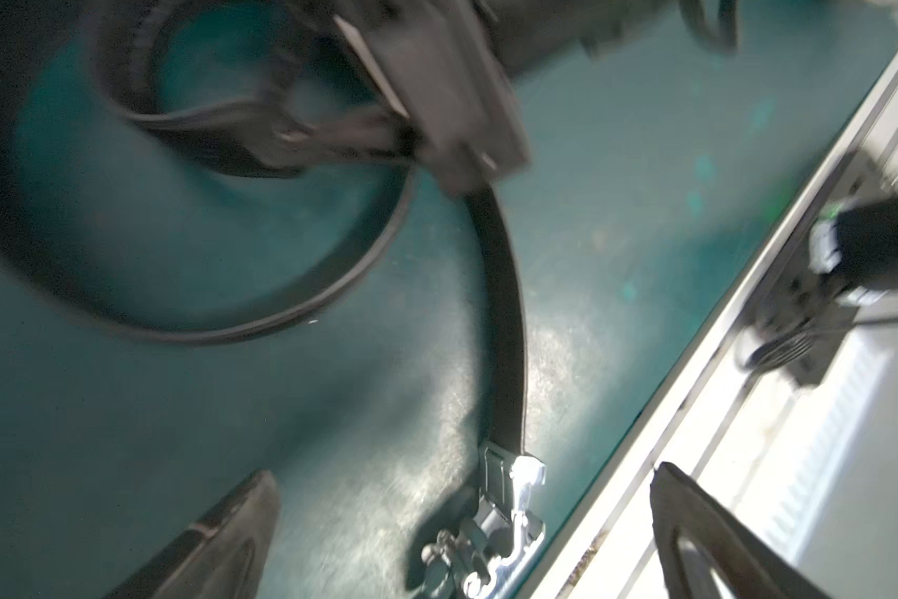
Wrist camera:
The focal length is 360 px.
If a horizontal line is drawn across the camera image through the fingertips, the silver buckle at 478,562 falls below it.
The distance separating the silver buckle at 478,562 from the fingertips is 1 in.
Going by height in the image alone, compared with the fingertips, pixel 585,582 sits lower.
